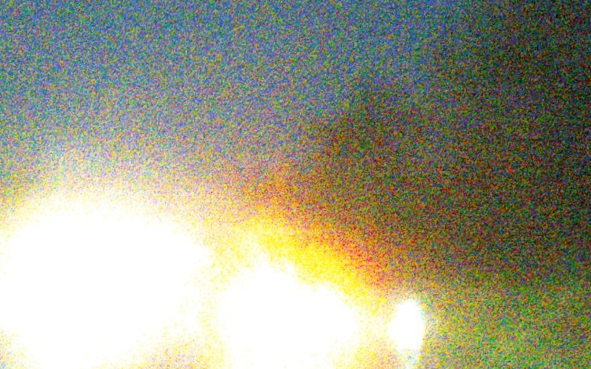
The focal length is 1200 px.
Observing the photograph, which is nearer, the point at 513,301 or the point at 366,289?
the point at 366,289

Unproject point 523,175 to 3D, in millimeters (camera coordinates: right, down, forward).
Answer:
(6120, -200, 33097)

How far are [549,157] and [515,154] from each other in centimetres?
149

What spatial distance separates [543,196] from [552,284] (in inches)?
91.4

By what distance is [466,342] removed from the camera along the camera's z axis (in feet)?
99.0

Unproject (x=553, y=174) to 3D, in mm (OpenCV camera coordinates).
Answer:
(6608, -207, 31702)

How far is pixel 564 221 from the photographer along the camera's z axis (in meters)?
33.5

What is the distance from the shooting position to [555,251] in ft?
110

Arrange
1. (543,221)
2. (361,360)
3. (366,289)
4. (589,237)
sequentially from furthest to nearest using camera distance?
1. (543,221)
2. (589,237)
3. (361,360)
4. (366,289)

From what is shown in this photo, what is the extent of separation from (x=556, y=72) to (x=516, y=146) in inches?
124

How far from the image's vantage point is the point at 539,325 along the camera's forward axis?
29837 millimetres

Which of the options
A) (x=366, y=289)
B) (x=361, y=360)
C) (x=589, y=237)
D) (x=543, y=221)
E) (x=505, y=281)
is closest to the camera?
(x=366, y=289)

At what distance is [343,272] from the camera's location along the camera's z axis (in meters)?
25.1

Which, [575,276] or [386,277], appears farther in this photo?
[575,276]

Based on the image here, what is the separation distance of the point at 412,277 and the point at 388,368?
2030 millimetres

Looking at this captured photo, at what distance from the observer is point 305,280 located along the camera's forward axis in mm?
25075

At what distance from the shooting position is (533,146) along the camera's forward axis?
106 ft

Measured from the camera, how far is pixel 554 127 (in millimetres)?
31516

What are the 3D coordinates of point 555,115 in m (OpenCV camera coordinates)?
(6.47, -1.62, 30.94)

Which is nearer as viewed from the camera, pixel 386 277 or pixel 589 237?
pixel 386 277

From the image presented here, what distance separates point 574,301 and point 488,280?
750 centimetres

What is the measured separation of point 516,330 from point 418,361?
13.0 feet

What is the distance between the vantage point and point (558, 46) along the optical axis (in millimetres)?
29691
